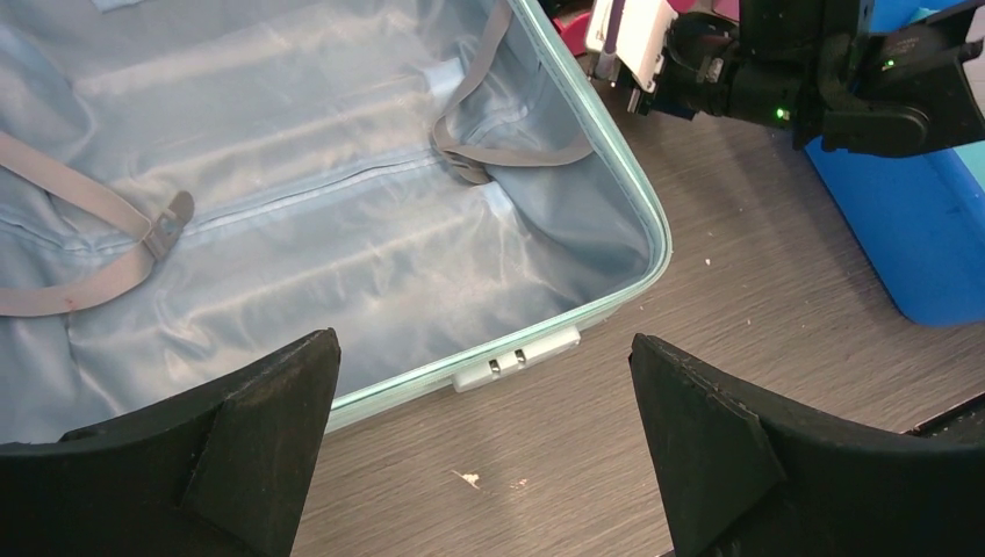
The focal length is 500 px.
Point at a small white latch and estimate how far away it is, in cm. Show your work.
Position in the image: (555, 342)
Endpoints: (453, 386), (579, 334)
Span in pixels = √((579 - 453)² + (386 - 334)²) = 136 px
Real span ≈ 8.3 cm
Distance = focal length × real span / span in pixels = 500 × 8.3 / 136 = 30.5 cm
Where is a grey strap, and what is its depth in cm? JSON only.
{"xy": [63, 298], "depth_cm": 34.7}
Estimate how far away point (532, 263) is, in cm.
41.0
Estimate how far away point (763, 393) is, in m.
0.094
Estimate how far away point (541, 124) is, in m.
0.407
